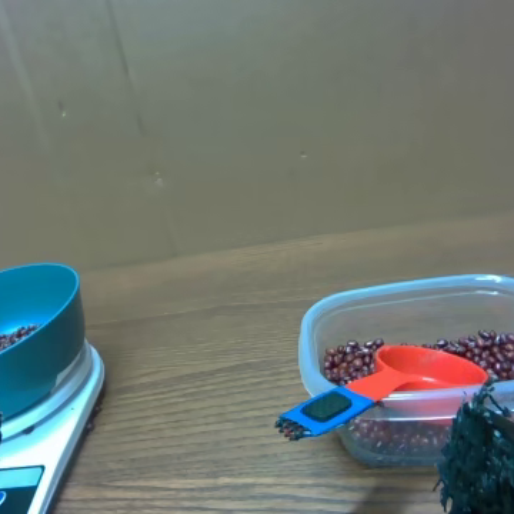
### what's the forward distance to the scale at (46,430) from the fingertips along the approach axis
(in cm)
~19.1 cm

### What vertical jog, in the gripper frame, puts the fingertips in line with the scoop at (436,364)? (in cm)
12.1 cm down

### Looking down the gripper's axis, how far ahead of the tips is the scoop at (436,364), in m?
~0.176 m

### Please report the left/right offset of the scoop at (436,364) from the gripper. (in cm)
13.6 cm to the right

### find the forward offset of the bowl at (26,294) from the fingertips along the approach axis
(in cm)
~31.8 cm

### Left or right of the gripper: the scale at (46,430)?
Left

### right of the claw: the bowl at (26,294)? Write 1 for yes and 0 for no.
0

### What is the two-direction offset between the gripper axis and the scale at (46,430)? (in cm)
13.9 cm to the left, then 19.6 cm down

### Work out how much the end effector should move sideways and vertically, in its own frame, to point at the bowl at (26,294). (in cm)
19.7 cm to the left, then 15.0 cm down

